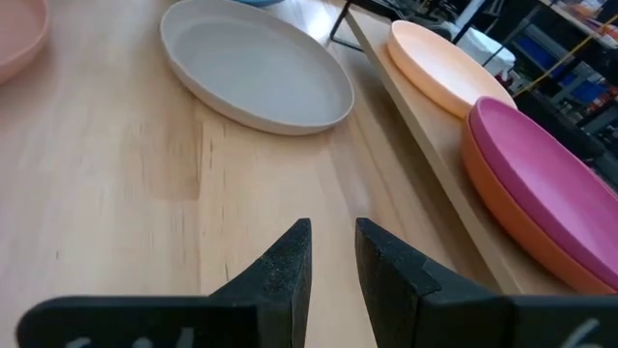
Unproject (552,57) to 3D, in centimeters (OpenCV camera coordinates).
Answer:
(243.9, -117.9, 311.4)

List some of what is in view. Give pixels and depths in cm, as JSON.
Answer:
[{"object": "shelf", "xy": [415, 127], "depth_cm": 28.6}, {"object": "orange plate", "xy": [512, 204], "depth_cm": 19.8}]

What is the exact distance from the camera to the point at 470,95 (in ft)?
1.195

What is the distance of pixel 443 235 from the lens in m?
0.273

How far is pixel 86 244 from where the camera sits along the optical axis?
147 millimetres

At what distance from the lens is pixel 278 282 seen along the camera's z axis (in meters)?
0.064

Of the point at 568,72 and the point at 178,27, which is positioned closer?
the point at 178,27

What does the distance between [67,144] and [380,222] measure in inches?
8.36

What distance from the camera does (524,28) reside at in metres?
3.415

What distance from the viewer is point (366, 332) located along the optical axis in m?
0.182

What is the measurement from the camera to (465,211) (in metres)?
0.233

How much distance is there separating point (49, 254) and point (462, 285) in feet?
0.539

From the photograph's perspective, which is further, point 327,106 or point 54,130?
point 327,106

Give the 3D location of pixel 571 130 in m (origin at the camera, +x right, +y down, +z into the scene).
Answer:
(1.512, -0.256, 1.796)

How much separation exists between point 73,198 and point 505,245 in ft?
0.866

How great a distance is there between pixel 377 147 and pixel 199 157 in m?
0.175

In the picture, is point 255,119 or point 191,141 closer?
point 191,141

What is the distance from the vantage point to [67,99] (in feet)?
0.628
